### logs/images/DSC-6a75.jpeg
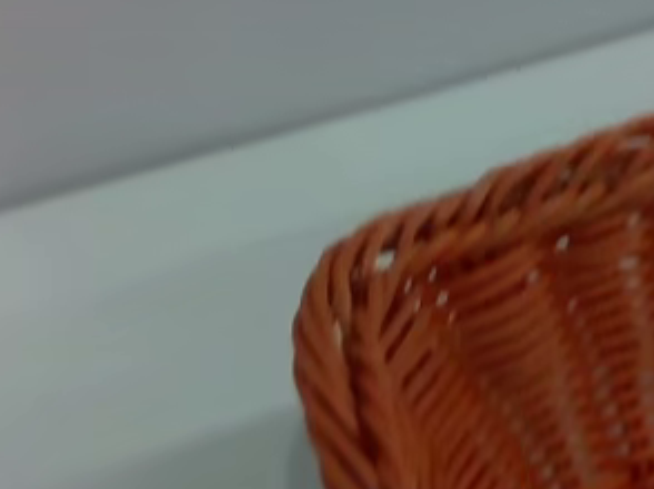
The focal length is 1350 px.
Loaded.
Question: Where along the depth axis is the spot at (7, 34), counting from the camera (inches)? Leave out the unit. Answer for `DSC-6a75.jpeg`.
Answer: 16.7

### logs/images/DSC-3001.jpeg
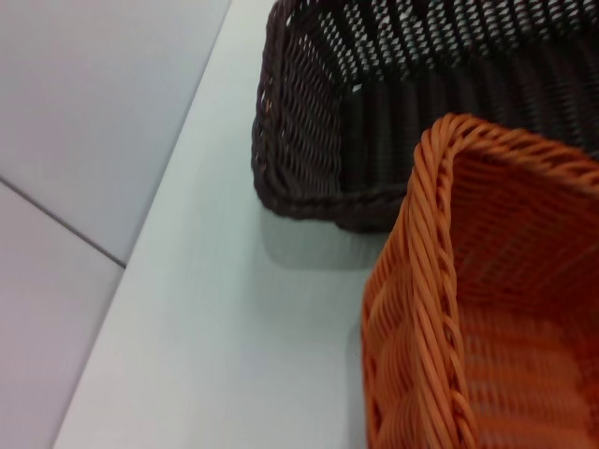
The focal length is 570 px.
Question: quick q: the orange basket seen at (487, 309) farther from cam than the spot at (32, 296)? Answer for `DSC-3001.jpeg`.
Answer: nope

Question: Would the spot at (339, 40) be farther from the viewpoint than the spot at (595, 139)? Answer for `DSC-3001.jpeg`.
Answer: yep

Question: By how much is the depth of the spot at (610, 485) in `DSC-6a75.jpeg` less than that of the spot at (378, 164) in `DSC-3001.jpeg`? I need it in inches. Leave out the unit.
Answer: 4.5

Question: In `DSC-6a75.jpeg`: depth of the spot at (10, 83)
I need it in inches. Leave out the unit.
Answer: 17.2

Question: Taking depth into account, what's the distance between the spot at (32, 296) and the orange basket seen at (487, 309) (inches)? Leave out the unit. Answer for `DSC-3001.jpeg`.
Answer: 13.2

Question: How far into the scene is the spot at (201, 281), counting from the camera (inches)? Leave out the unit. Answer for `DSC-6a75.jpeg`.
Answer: 17.1

